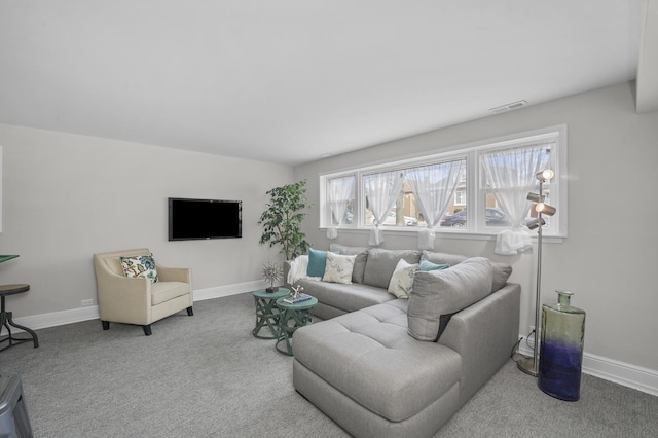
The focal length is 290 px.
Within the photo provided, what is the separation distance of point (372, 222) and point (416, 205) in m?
0.85

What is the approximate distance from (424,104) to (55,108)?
3.77m

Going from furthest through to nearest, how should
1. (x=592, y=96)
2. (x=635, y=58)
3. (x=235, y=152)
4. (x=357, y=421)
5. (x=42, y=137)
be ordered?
1. (x=235, y=152)
2. (x=42, y=137)
3. (x=592, y=96)
4. (x=635, y=58)
5. (x=357, y=421)

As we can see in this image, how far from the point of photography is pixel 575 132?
2.67m

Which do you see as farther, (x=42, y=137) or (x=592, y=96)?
(x=42, y=137)

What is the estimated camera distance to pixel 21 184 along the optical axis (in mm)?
3543

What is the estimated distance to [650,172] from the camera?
2.31 meters

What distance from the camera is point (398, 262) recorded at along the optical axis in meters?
3.66

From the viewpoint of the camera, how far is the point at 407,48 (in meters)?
1.96

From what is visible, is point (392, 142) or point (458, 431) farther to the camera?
point (392, 142)

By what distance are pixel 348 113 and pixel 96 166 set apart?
3564 millimetres

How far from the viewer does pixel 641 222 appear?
7.70 feet

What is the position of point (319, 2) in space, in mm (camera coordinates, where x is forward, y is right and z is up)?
(1543, -52, 1157)

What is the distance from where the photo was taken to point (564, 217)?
2697 millimetres

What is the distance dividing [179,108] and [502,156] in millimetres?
3508

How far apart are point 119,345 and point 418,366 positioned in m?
3.16

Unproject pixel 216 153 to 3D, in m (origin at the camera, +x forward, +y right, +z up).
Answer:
(5.00, -1.95, 1.13)

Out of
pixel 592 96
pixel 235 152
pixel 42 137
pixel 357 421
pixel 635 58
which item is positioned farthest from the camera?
pixel 235 152

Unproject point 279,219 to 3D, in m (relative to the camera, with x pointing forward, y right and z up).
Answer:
(5.03, -0.87, -0.01)

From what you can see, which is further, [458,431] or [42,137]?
[42,137]

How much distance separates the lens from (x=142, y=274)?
12.5 feet

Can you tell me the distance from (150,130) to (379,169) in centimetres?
321

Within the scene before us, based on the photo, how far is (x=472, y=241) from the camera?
3387mm
